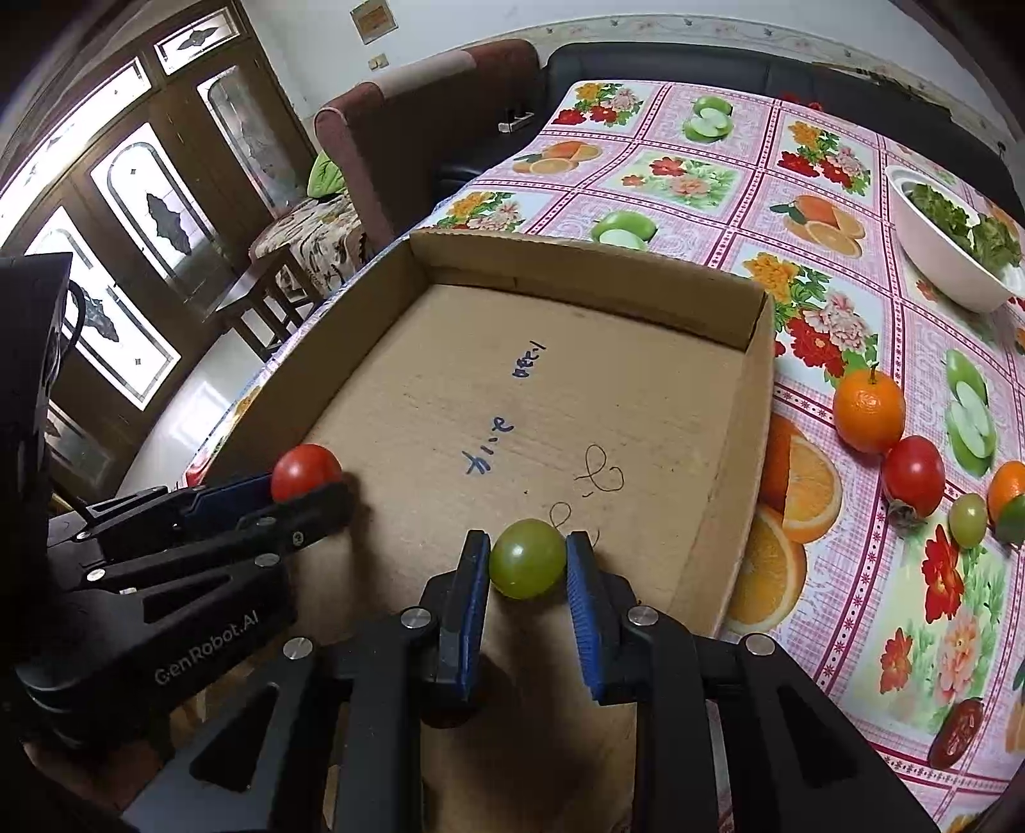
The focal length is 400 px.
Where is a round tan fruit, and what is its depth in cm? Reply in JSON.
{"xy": [820, 232], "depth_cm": 19.2}
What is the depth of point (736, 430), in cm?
13.0
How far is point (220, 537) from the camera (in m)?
0.086
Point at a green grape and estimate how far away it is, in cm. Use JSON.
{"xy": [528, 553], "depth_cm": 11.1}
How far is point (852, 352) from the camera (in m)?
0.145
